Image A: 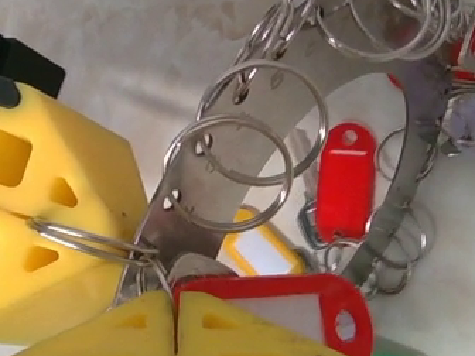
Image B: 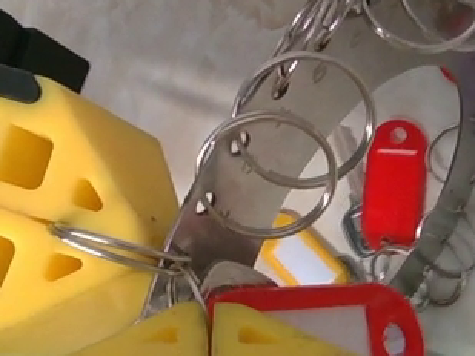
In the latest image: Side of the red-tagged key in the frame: right.
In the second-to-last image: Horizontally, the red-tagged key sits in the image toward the right.
